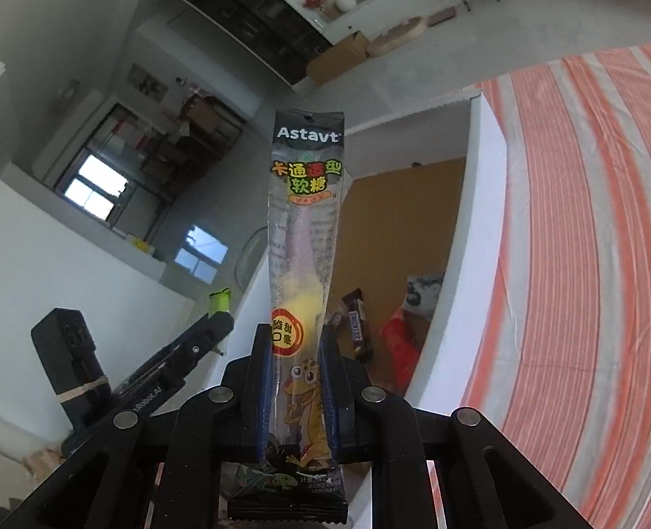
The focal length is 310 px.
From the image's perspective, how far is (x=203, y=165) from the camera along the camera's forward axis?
13.625ft

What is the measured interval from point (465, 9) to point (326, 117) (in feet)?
8.956

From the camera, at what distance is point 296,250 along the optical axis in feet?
0.364

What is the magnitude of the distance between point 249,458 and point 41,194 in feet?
11.320

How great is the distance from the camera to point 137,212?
13.985 feet

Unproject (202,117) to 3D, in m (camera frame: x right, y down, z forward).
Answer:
(-1.589, -1.940, 3.559)

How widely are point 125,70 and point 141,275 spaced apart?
3.932 metres

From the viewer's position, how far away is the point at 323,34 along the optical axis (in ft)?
8.117

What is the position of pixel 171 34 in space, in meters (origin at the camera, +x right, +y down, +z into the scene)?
(-2.023, -3.186, 3.040)

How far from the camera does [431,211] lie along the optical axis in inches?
16.74

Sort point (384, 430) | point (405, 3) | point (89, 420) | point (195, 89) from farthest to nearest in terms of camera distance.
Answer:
point (195, 89) > point (405, 3) > point (89, 420) > point (384, 430)

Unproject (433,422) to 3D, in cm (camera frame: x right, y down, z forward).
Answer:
(3.1, 4.3, 7.5)

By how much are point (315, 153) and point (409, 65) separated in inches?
90.03

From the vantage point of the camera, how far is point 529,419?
0.722 feet

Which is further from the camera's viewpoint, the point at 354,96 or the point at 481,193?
the point at 354,96

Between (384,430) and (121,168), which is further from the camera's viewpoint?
(121,168)

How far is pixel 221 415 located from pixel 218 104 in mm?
4595

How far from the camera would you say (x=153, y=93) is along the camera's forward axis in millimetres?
3815

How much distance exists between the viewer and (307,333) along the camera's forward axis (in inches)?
4.27

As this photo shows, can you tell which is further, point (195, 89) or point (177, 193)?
point (177, 193)

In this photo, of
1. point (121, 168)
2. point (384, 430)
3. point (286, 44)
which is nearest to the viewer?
point (384, 430)

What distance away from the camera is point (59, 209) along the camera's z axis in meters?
2.192

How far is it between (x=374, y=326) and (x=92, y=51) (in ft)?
14.678
